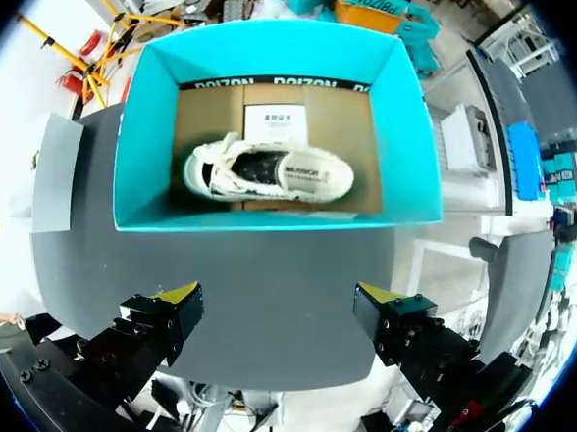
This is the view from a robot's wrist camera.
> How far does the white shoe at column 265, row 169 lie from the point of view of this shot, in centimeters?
approx. 28.5 cm
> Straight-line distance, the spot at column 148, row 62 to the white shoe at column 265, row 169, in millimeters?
approx. 266 mm
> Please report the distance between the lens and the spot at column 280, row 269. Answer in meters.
approx. 0.350 m
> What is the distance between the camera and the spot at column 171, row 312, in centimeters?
approx. 7.2 cm
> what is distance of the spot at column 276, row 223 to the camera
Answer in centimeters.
approx. 20.7 cm
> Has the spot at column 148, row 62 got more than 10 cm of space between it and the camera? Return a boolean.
true
